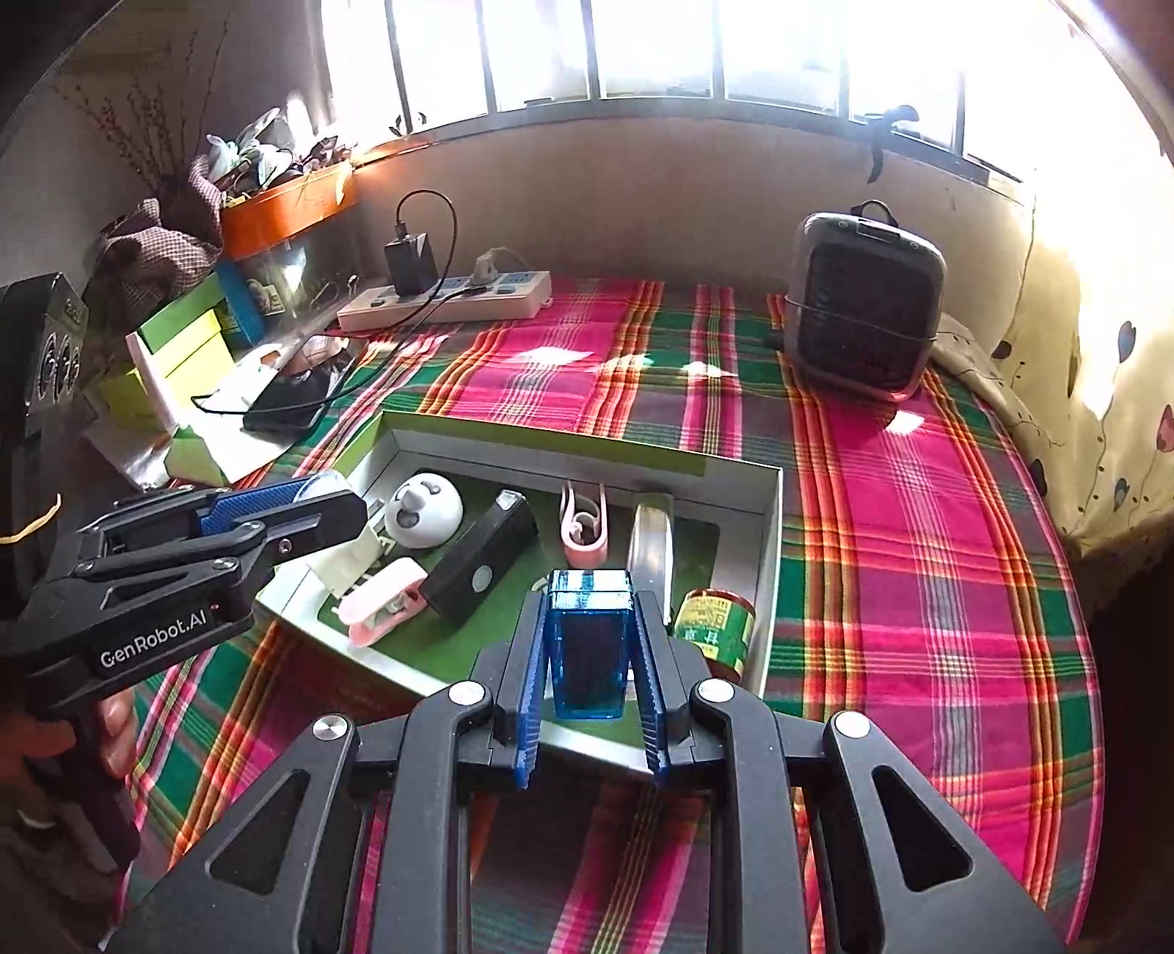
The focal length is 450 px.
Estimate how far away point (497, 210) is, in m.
0.492
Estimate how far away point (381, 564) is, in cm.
22.7
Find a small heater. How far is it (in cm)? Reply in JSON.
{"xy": [866, 309], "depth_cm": 24.9}
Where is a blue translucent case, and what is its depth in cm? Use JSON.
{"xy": [591, 646], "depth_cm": 11.2}
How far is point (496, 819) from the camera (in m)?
0.140
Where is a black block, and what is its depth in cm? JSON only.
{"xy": [481, 566], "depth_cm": 19.8}
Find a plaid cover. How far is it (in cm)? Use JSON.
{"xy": [918, 551], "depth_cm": 20.2}
